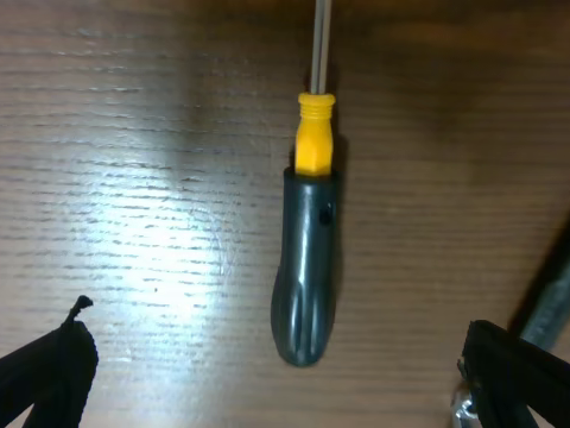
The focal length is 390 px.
<question>tcp to the screwdriver at (304, 296) along the approach axis, how far
Give it in cm. A rough figure will do. Say it as you would aloud.</question>
<answer>three centimetres</answer>
<question>How far left or right should I steer the arm to line up with the screwdriver at (304, 296)? Give it in cm. A rough figure will do. Say it as you would aloud.</question>
<answer>right: one centimetre</answer>
